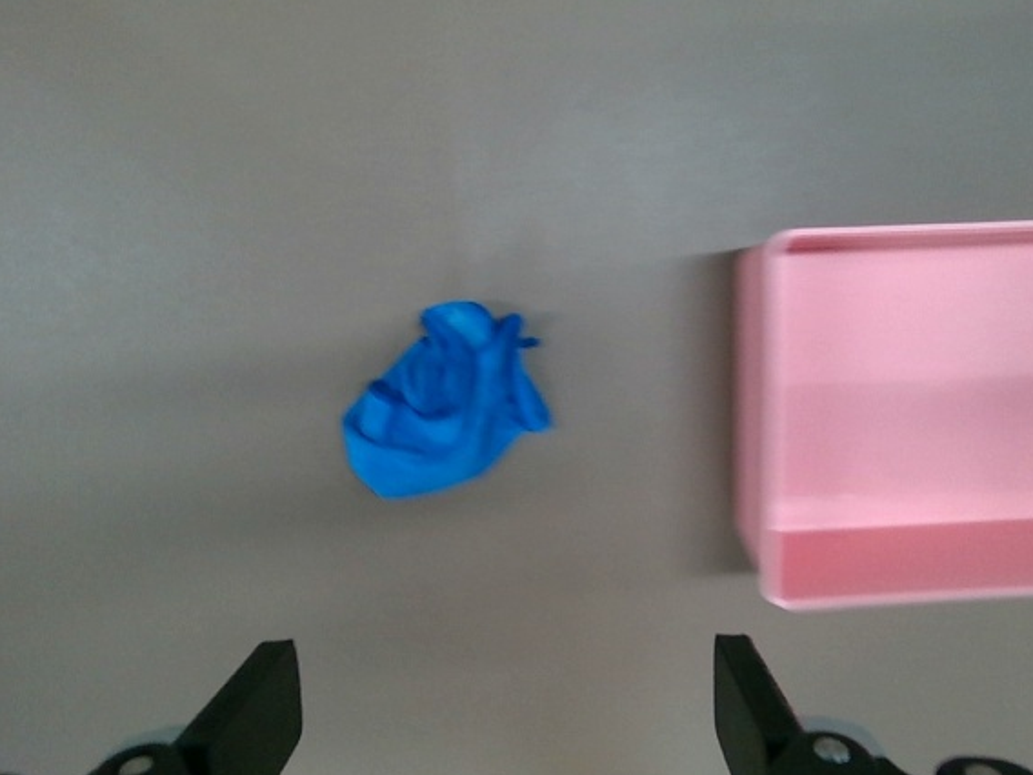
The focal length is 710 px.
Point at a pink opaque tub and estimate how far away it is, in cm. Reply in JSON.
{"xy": [935, 419], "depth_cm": 52.8}
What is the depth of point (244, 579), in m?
0.55
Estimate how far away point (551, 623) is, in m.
0.56
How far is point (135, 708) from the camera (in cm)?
57.1
